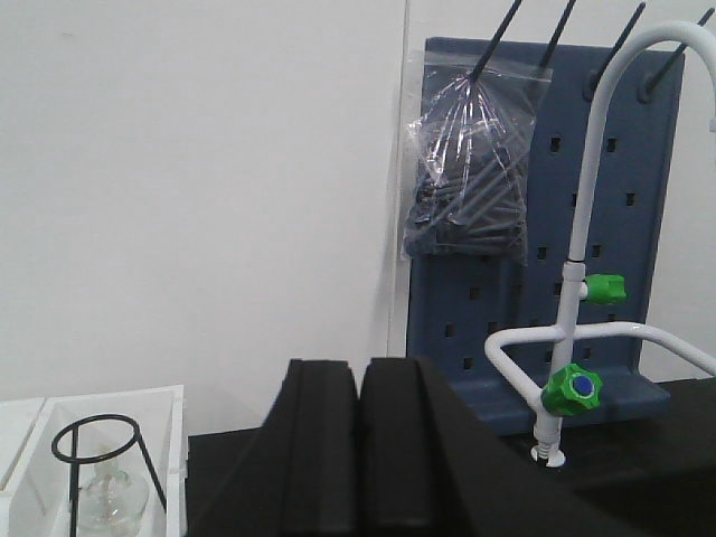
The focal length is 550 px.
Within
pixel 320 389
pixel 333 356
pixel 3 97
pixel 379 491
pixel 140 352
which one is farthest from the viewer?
pixel 333 356

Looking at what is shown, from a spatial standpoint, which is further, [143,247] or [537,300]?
[537,300]

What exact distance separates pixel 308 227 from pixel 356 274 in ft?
0.33

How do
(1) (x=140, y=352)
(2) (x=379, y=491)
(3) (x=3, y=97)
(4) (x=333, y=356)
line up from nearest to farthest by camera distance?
1. (2) (x=379, y=491)
2. (3) (x=3, y=97)
3. (1) (x=140, y=352)
4. (4) (x=333, y=356)

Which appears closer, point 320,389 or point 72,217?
point 320,389

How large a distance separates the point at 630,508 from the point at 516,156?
0.48 m

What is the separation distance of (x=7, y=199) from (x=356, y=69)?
44.7cm

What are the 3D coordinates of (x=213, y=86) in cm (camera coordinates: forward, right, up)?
(67.5, -17.6, 20.2)

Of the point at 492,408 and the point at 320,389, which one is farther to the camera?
the point at 492,408

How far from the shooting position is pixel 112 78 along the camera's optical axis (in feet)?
2.12

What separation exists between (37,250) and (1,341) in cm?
12.8

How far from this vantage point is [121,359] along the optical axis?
0.74 metres

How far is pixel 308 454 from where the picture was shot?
85 millimetres

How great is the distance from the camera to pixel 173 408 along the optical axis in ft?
2.14

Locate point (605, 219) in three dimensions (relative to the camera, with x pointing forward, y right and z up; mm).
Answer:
(827, 367, 49)

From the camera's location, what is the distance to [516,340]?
68.2 cm

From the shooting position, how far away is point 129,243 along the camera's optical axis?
0.70 metres

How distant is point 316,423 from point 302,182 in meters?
0.66

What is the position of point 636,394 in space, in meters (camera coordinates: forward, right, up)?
(0.840, 0.417, -0.213)

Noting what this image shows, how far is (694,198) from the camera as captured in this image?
0.89 m

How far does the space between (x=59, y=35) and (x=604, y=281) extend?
2.286 ft

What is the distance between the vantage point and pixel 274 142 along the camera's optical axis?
0.71m

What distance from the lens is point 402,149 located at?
2.437 feet
